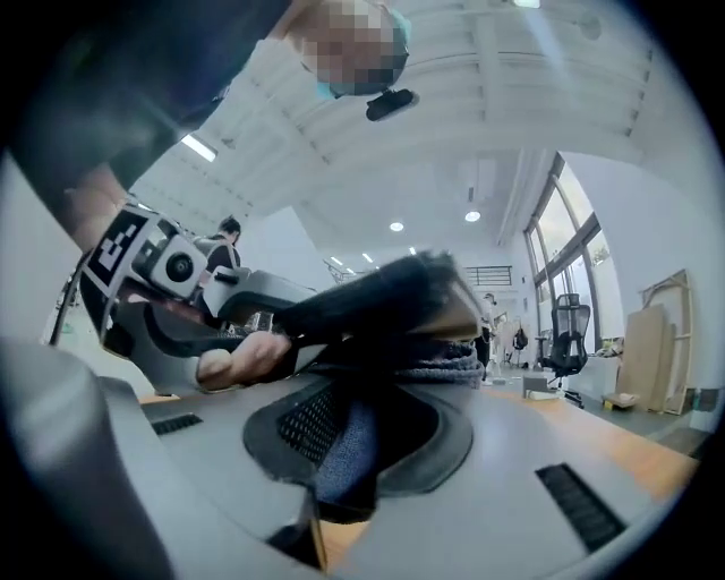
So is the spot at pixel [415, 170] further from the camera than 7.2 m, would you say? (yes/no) No.
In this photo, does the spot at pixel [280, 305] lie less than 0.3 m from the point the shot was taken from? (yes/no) Yes.
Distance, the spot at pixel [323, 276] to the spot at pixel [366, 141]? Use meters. 4.18 m.
